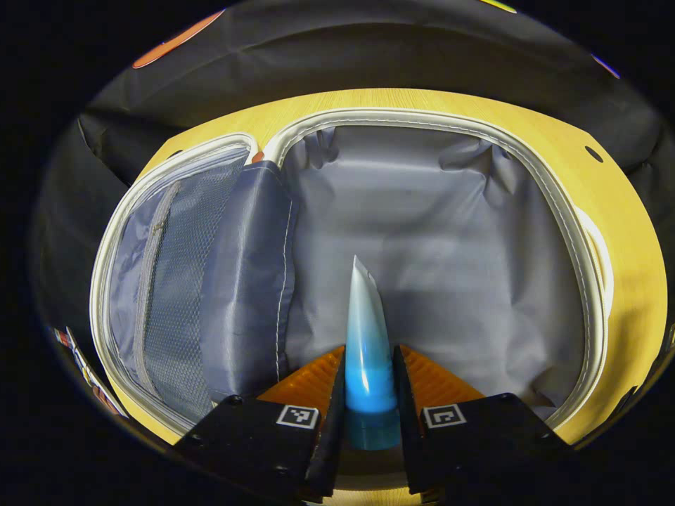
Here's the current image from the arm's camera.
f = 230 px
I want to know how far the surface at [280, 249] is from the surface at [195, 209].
0.100 metres

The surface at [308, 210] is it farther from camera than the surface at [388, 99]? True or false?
false

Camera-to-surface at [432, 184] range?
0.175 metres

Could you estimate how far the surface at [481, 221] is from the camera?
0.158 metres

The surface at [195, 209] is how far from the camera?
0.162 metres

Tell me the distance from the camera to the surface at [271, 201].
0.133 metres

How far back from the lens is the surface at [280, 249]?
0.135 metres

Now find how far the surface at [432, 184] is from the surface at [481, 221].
0.056 metres

